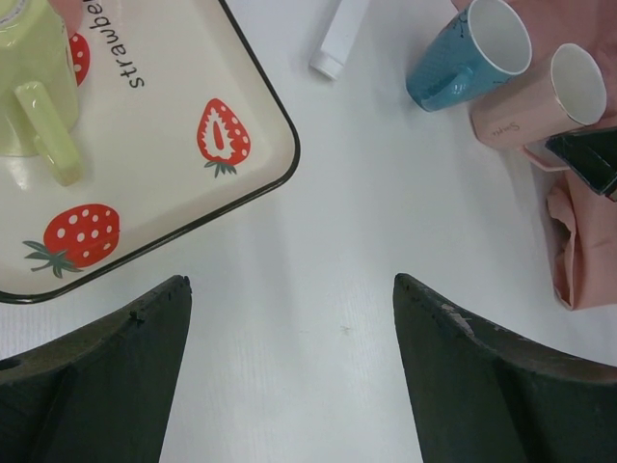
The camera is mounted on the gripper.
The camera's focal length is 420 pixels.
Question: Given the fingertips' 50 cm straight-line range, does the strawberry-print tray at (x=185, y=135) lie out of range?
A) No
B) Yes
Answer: A

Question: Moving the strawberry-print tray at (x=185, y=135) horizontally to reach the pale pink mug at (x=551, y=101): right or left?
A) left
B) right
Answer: B

